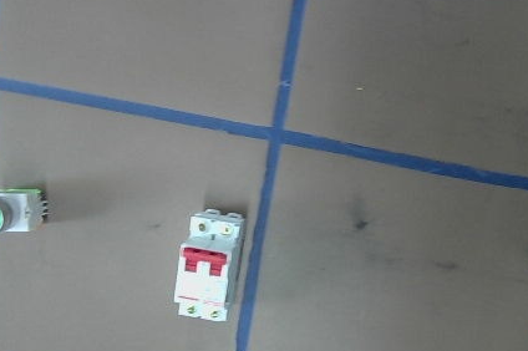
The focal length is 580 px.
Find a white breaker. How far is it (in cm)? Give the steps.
Position in the image: (208, 268)
Endpoints: (199, 317), (218, 210)
Apparent span = √((218 − 199)² + (317 − 210)²) = 109 px
True span ≈ 8.4 cm
Distance from the camera = focal length × true span ÷ apparent span = 580 × 8.4 ÷ 109 = 44.7 cm
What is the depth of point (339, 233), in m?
0.46
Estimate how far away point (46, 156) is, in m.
0.47
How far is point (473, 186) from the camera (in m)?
0.45
